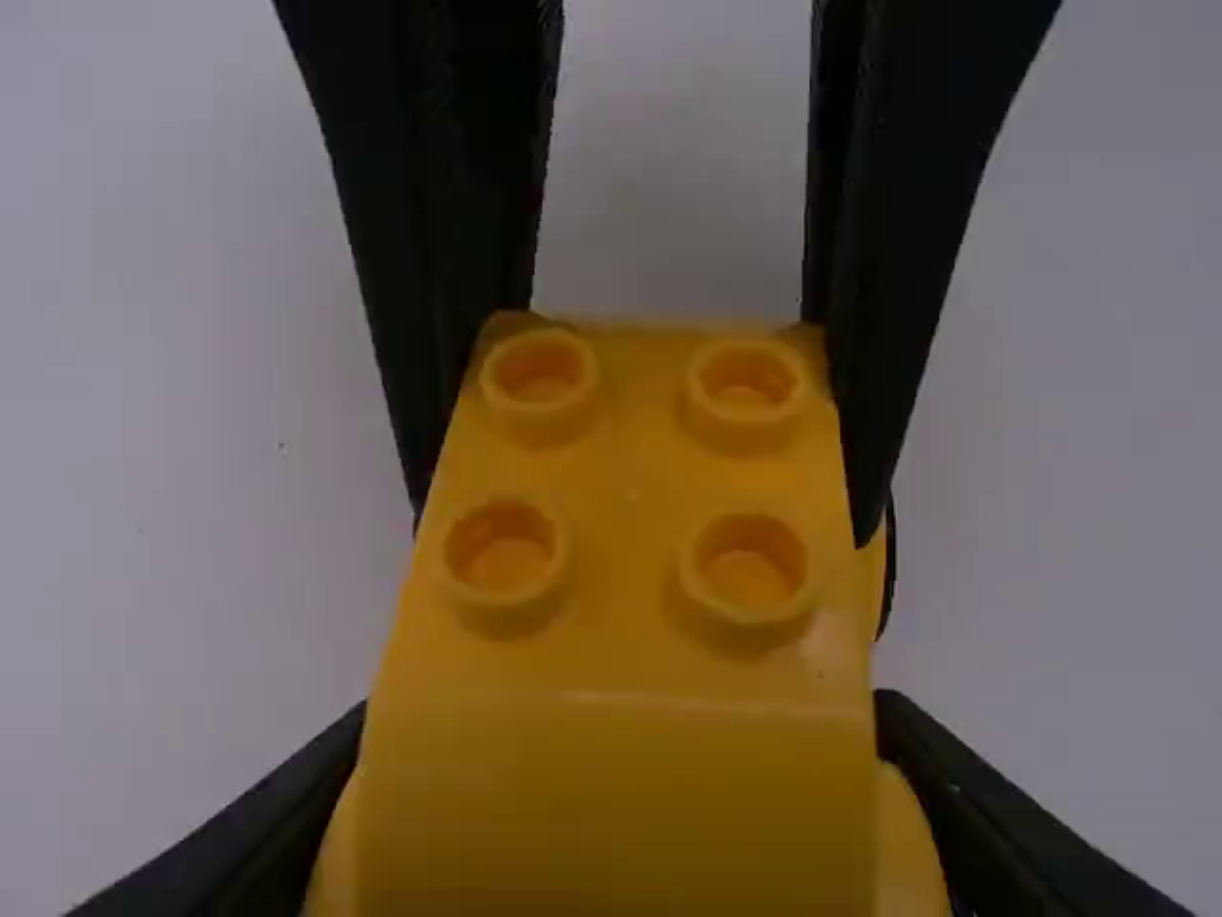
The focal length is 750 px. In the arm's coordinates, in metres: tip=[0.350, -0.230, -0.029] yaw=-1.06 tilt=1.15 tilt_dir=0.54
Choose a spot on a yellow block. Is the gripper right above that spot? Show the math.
Yellow block: pixel (621, 725)
Where the gripper would land: (631, 736)
Gap right in the image: about 0.003 m
Gap up in the image: about -0.015 m
Image right, in the arm's axes = (cos(yaw), sin(yaw)) = (cos(-1.06), sin(-1.06)) = (0.489, -0.872)
Image up, in the arm's axes = (-sin(yaw), cos(yaw)) = (0.872, 0.489)
Move = gap right * image right + gap up * image up = 0.003 * (0.489, -0.872) + (-0.015) * (0.872, 0.489) = (-0.012, -0.010) m
Goal = tip + move = (0.350, -0.230) + (-0.012, -0.010) = (0.338, -0.240) m
Distance to move = sqrt((-0.012)^2 + (-0.010)^2) = 0.016 m
Lined up (within 0.02 m)? 0.016 < 0.02, so yes
